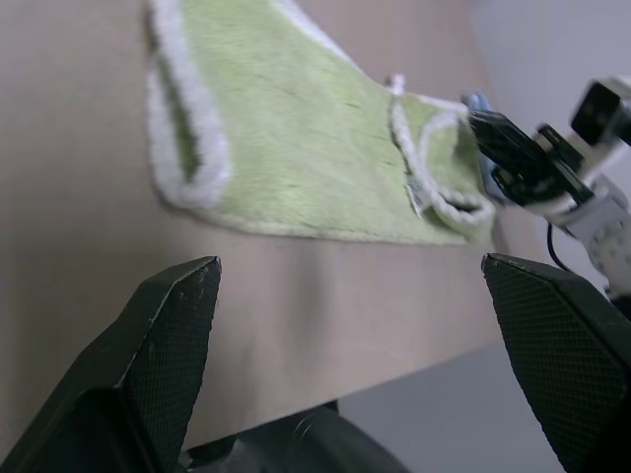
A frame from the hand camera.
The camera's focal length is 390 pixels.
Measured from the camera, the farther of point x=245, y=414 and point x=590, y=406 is point x=245, y=414.
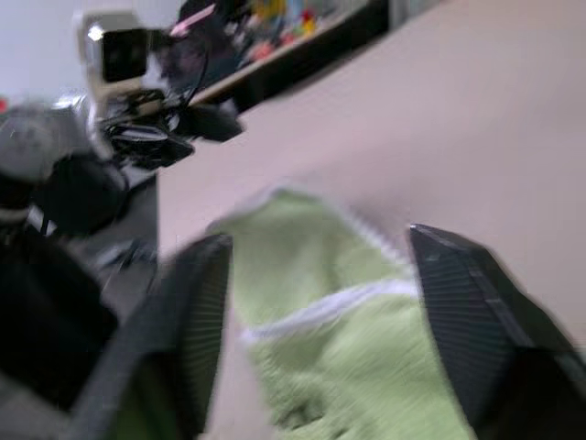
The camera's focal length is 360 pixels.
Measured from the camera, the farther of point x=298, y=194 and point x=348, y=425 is point x=298, y=194.
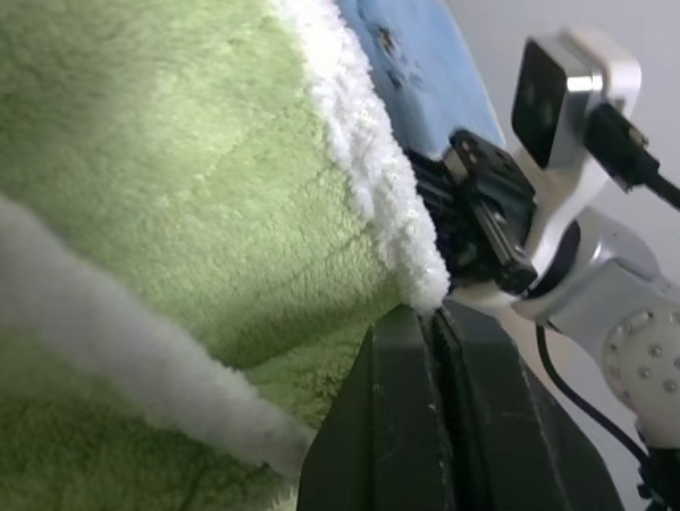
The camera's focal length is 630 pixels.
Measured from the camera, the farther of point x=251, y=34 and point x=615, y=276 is point x=615, y=276.
